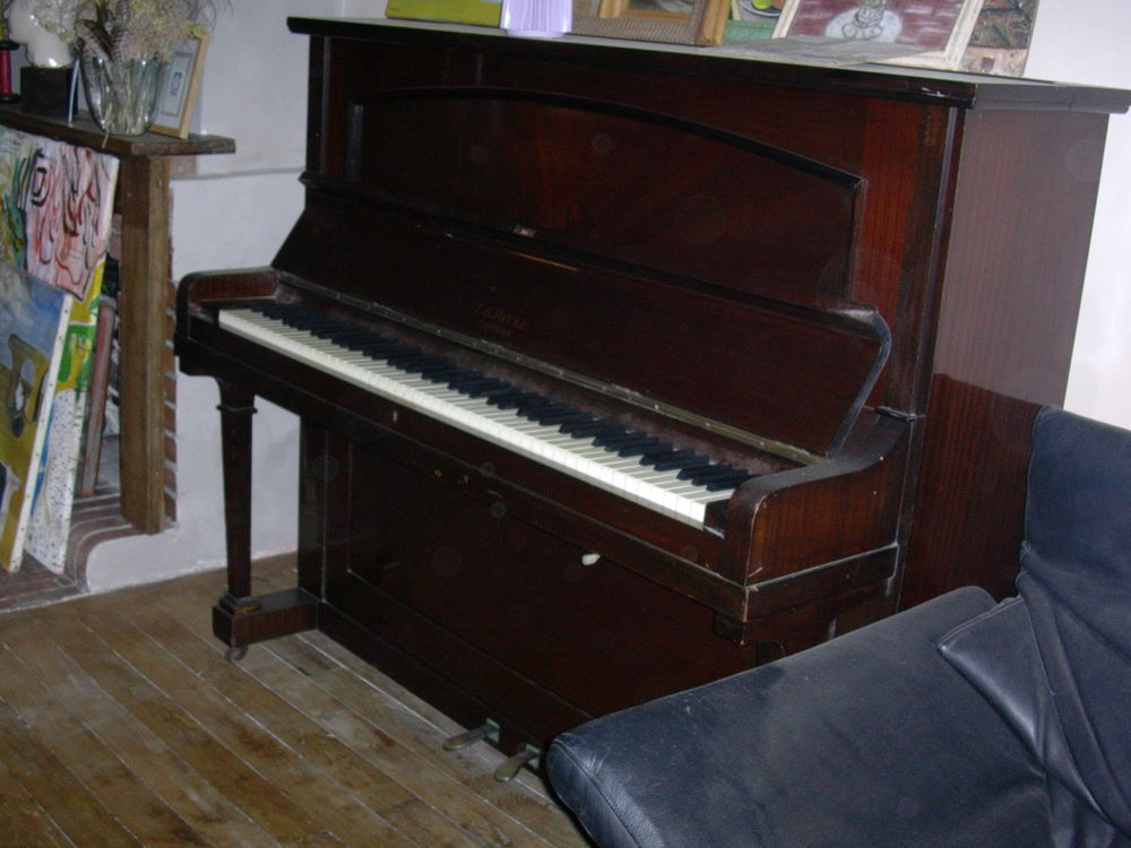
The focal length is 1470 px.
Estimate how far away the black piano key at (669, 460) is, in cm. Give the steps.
Edge pixels: (642, 464), (705, 457)
Real size ≈ 8.3 cm
Apparent size = √((705 - 642)² + (464 - 457)²) = 63 px
Depth = focal length · real size / apparent size = 1470 · 8.3 / 63 = 193.7 cm
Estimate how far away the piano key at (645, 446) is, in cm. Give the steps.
Edge pixels: (613, 449), (670, 445)
Real size ≈ 7.7 cm
Apparent size = √((670 - 613)² + (449 - 445)²) = 57 px
Depth = focal length · real size / apparent size = 1470 · 7.7 / 57 = 198.6 cm
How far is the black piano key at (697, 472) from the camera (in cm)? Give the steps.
Edge pixels: (677, 475), (717, 469)
Real size ≈ 5.2 cm
Apparent size = √((717 - 677)² + (475 - 469)²) = 40 px
Depth = focal length · real size / apparent size = 1470 · 5.2 / 40 = 191.1 cm
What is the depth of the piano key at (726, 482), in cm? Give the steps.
Edge pixels: (705, 485), (754, 475)
Real size ≈ 6.3 cm
Apparent size = √((754 - 705)² + (485 - 475)²) = 50 px
Depth = focal length · real size / apparent size = 1470 · 6.3 / 50 = 185.2 cm
